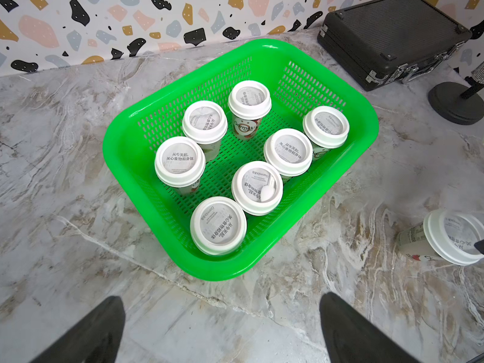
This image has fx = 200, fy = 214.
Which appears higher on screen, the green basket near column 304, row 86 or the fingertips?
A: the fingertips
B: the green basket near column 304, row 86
B

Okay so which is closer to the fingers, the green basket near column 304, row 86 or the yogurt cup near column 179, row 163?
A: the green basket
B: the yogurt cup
B

